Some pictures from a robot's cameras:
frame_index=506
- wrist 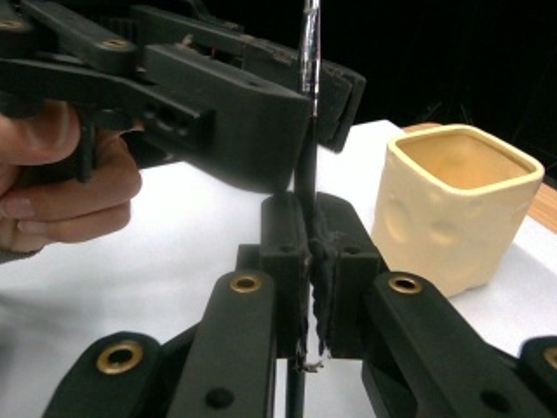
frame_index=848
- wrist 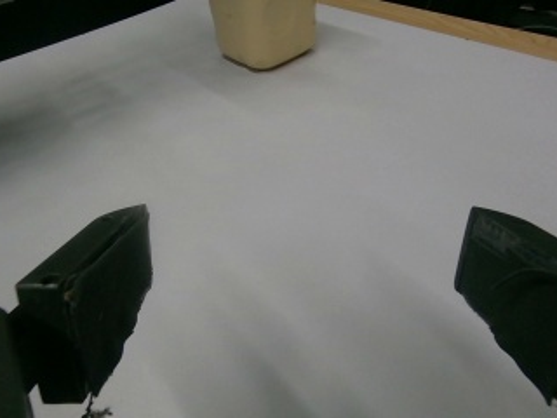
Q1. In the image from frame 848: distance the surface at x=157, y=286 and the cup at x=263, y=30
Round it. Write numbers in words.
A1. twenty-five centimetres

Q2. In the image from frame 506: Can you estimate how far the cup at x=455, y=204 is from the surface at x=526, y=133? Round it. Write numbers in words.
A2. one hundred thirty-five centimetres

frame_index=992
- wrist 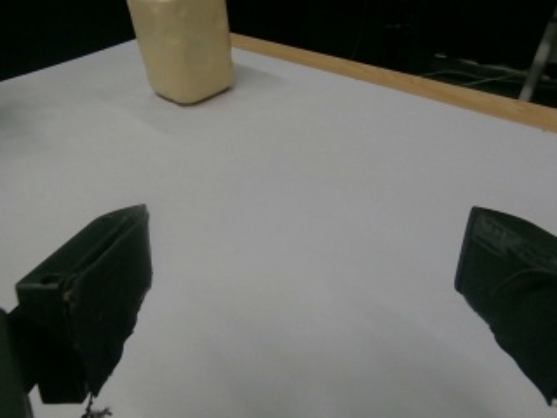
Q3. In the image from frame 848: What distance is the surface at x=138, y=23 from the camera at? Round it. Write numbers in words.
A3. fifty centimetres

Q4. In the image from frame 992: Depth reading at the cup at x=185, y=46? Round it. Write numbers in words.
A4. thirty-eight centimetres

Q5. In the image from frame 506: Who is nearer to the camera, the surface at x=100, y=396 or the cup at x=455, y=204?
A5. the surface at x=100, y=396

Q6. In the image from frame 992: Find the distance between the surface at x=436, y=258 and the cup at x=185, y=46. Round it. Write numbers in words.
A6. thirty-one centimetres

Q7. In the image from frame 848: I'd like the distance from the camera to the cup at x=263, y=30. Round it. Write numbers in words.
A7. thirty-three centimetres

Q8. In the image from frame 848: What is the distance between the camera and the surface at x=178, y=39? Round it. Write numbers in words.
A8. forty-five centimetres

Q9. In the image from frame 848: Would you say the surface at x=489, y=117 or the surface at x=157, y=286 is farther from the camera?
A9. the surface at x=489, y=117

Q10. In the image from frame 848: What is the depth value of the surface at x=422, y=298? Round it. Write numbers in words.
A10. nineteen centimetres

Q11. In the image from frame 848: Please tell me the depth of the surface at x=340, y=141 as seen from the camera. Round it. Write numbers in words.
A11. twenty-eight centimetres

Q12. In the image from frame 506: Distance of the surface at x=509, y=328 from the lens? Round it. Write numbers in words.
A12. twenty-eight centimetres

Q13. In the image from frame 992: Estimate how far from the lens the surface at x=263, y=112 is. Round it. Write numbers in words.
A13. forty centimetres

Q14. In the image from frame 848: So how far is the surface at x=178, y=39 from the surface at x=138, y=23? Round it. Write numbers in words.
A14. ten centimetres

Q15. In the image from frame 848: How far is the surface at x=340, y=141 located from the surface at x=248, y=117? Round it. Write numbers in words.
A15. eight centimetres

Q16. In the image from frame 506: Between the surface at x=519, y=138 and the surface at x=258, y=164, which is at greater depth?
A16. the surface at x=519, y=138

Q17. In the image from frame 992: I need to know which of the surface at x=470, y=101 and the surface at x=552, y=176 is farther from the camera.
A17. the surface at x=470, y=101

